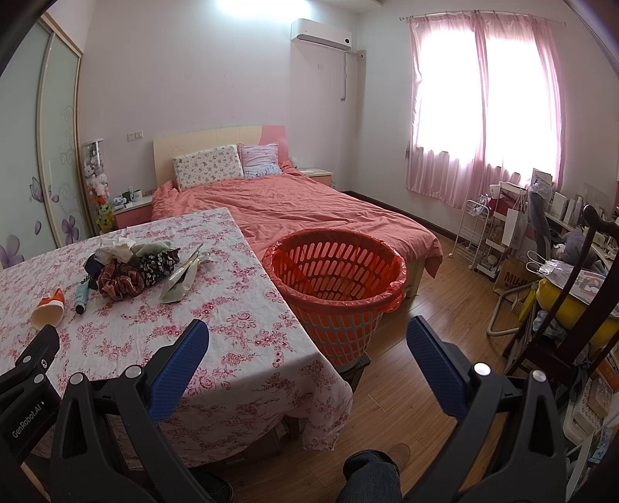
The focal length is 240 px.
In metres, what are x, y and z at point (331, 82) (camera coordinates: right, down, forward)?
(0.295, -2.209, 2.521)

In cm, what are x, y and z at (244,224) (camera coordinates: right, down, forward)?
(-33.0, -14.3, 120.4)

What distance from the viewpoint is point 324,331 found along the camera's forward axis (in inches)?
15.22

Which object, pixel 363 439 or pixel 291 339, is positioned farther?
pixel 363 439

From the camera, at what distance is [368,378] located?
0.928 m

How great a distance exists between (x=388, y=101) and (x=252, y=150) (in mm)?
1778

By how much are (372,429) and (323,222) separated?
3.350 ft

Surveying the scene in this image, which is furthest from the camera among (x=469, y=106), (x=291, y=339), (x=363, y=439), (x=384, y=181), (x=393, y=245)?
(x=384, y=181)

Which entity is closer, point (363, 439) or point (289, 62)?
point (363, 439)

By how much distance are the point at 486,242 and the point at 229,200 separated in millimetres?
2039

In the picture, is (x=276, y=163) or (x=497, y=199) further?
(x=276, y=163)

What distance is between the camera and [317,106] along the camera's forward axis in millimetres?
2601

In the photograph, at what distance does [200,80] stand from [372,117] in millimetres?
2153

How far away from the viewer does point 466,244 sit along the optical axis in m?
2.025

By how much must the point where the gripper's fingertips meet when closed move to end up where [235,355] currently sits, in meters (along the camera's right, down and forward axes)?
(-0.083, 0.078, 0.114)

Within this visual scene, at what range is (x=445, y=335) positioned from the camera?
3.687ft

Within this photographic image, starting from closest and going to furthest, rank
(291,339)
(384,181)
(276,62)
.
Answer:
1. (291,339)
2. (276,62)
3. (384,181)

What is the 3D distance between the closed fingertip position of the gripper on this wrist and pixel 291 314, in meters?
0.185

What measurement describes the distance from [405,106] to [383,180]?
1.021 meters

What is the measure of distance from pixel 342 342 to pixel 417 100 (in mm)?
2709

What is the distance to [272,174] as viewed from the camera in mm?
2309

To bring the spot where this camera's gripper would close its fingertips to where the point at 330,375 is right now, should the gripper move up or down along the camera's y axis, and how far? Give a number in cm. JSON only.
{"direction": "down", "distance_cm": 11.4}

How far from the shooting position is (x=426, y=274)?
1665 mm

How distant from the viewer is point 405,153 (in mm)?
2492

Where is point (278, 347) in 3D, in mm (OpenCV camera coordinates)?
(-35, 108, 258)

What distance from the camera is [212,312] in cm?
30.0

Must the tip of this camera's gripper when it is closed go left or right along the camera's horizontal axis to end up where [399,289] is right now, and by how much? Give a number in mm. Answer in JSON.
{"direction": "right", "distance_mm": 150}
